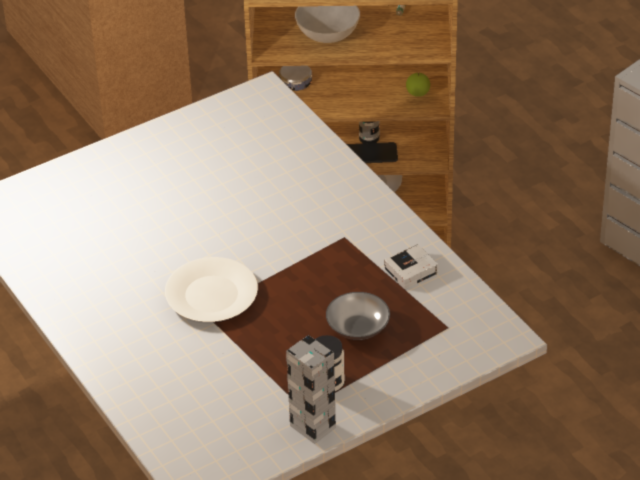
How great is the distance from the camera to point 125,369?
4.186 metres

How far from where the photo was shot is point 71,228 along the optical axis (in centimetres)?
450.1

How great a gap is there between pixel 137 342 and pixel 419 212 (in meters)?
1.498

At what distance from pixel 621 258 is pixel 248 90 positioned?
1373 millimetres

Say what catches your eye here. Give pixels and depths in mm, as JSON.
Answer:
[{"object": "bowl", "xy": [357, 315], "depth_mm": 4276}]

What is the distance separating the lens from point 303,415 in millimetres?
4000

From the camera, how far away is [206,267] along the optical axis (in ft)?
14.374

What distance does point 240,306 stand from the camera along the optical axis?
4.290 m

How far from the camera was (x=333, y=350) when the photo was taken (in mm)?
4064

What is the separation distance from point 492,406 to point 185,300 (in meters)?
1.258

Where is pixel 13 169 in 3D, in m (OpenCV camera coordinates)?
(-0.891, -0.205, 6.032)

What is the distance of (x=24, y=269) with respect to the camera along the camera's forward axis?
4409 mm

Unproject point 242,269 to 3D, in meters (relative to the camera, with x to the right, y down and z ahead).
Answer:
(-0.163, 0.062, 4.367)

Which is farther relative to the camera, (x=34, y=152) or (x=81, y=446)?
(x=34, y=152)

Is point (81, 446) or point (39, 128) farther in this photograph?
point (39, 128)

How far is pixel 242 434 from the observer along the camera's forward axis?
4.050m

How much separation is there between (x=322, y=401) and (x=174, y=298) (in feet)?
1.628

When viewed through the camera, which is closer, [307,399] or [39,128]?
[307,399]
